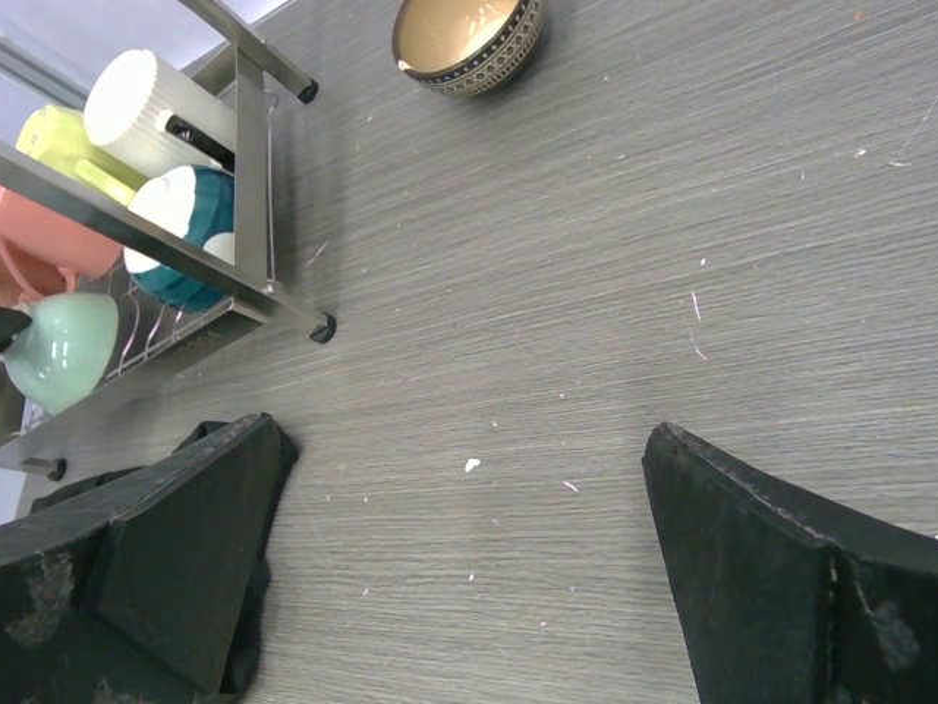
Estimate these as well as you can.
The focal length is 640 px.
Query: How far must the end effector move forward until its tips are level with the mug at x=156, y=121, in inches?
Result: About 14.1 inches.
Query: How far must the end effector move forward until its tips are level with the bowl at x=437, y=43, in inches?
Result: About 14.5 inches.
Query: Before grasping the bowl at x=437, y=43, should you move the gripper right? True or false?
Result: False.
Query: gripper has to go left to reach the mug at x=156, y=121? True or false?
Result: True.
